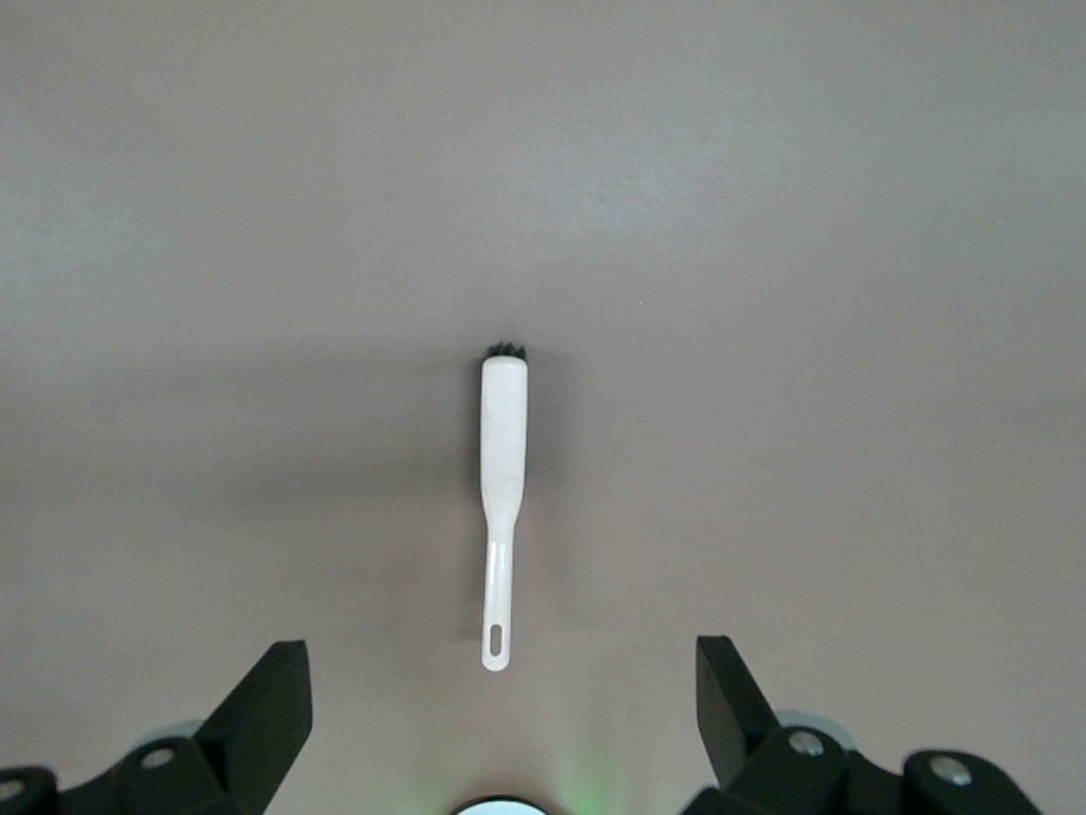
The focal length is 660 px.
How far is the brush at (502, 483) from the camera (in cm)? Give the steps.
Real size: about 27.5 cm
Endpoints: (498, 671), (505, 354)
Size in pixels = sqrt((505 - 498)^2 + (671 - 354)^2) = 317 px
Distance from the camera = focal length * real size / size in pixels = 660 * 27.5 / 317 = 57.3 cm
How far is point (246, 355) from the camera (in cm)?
59.2
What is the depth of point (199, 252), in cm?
57.0
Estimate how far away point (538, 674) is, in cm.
67.5
